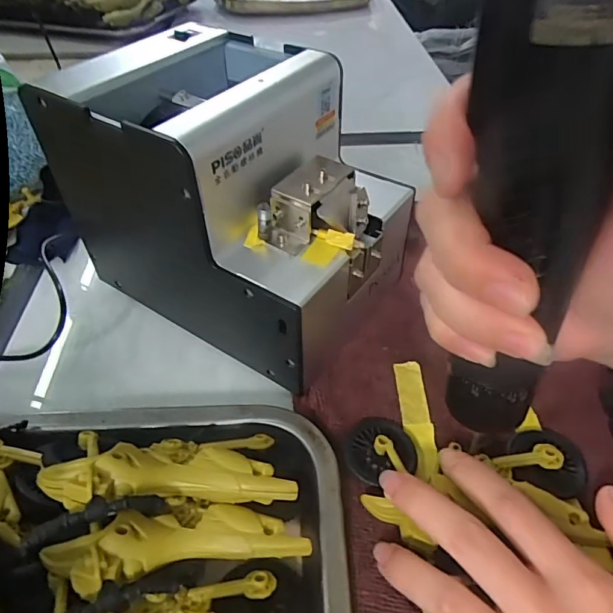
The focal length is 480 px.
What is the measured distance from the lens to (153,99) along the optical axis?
27.9 cm

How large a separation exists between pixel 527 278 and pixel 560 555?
116 millimetres

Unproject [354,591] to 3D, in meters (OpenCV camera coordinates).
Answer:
(0.020, 0.122, 0.204)

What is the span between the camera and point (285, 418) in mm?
257

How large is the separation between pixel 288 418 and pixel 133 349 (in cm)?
12.3

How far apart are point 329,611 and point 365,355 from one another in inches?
5.45

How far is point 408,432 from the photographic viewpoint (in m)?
0.264

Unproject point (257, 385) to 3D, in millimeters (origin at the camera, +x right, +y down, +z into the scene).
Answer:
(-30, 49, 294)

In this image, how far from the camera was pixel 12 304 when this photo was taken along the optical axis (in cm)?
34.3

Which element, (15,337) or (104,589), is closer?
(104,589)

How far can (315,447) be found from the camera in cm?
24.4

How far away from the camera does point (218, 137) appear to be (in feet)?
0.718

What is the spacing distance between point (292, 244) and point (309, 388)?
85 millimetres

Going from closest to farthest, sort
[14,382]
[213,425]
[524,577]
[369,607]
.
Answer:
[524,577], [369,607], [213,425], [14,382]

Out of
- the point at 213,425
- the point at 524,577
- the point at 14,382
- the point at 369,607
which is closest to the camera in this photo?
the point at 524,577

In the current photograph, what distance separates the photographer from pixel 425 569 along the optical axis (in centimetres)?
18.9

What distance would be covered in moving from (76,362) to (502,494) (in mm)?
258

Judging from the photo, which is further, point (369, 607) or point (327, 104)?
point (327, 104)

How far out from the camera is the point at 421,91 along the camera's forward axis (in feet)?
3.231

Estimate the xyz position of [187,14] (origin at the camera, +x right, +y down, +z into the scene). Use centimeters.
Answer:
(-20.7, -50.9, 83.1)

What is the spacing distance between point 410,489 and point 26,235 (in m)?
0.347

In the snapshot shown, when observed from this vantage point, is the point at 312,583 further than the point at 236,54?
No

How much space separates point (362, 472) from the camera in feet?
0.791
